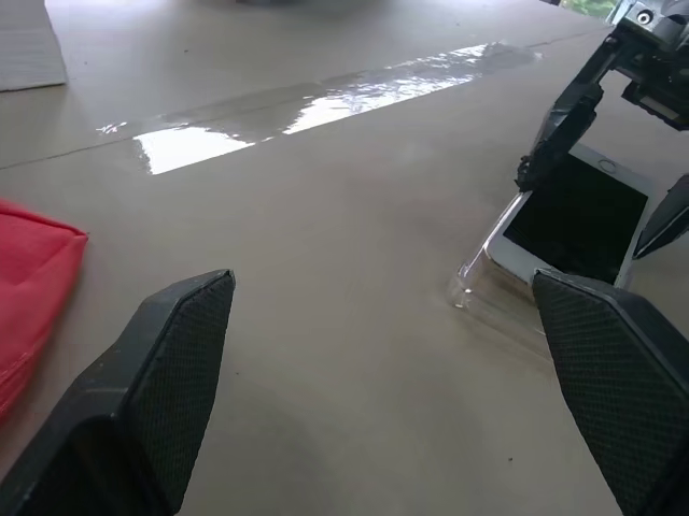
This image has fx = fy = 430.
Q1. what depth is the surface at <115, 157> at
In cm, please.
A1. 21.3 cm.

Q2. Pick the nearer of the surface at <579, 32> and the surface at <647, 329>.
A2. The surface at <647, 329>.

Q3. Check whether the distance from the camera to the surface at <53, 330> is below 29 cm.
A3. Yes.

